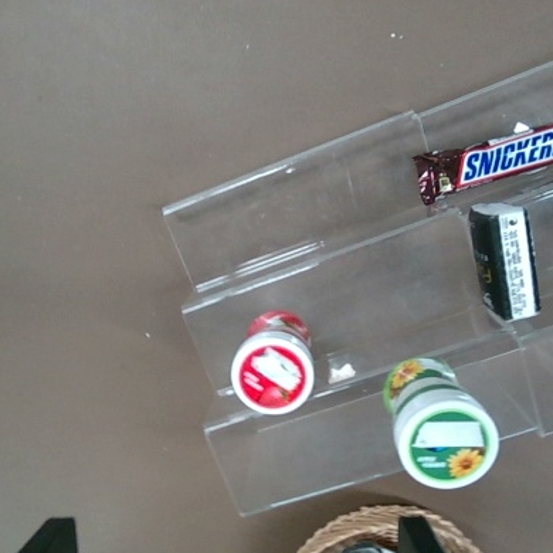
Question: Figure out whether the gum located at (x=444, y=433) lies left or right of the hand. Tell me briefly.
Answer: For the gum located at (x=444, y=433), it's right.

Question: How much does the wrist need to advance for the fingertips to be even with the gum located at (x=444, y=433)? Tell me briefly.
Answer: I'd say 14.4 centimeters.

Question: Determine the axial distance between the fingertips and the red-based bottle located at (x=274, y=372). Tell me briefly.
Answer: Estimated 20.9 centimeters.

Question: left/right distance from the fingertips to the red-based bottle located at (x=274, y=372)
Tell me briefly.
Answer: Something like 0.8 centimeters to the right.

